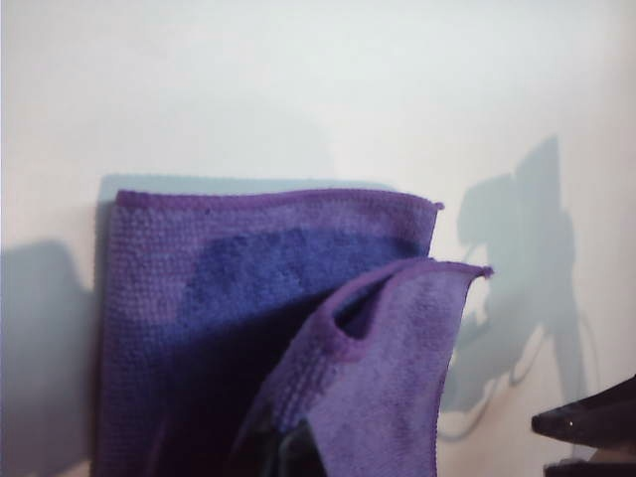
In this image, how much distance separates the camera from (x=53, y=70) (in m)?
0.11

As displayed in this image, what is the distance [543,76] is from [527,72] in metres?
0.02

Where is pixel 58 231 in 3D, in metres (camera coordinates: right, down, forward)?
(-0.070, -0.002, 0.118)

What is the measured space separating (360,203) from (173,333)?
0.09 m

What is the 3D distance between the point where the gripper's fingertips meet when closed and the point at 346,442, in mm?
105

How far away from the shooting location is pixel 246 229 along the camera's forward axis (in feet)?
0.48

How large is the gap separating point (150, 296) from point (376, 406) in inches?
4.55

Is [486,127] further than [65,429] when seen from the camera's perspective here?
Yes

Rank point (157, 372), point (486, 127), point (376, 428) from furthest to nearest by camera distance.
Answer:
1. point (486, 127)
2. point (376, 428)
3. point (157, 372)

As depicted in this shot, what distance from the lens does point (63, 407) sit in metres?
0.12

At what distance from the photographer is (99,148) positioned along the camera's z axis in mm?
122

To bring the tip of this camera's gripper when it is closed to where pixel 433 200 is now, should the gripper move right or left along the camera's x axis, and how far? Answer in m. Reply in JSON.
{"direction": "right", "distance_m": 0.065}

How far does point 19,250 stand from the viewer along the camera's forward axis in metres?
0.11

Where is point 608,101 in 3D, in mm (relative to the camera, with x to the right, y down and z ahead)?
(248, -121, 397)

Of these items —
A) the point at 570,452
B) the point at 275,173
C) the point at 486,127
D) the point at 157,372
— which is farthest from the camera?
the point at 570,452

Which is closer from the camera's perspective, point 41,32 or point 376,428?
point 41,32

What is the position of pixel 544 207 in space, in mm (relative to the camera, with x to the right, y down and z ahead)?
(158, -24, 329)

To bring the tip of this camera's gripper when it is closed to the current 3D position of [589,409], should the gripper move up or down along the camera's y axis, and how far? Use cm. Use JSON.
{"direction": "down", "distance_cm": 5.1}

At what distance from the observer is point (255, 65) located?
0.497ft

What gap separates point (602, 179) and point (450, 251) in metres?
0.25

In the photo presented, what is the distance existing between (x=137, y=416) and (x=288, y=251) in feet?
0.23

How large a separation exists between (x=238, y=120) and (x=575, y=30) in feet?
0.99

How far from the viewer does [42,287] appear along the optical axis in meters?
0.12

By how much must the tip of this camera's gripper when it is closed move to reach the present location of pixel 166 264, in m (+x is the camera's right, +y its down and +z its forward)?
(-0.037, -0.031, 0.036)

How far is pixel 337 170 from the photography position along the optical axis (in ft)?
0.60

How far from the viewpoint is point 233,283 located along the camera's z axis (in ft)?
0.48

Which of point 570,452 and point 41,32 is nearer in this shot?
point 41,32
